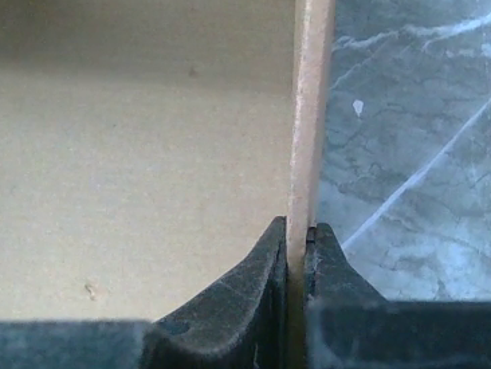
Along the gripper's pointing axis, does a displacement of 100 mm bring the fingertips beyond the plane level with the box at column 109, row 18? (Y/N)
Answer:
Y
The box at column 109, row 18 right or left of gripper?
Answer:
Left
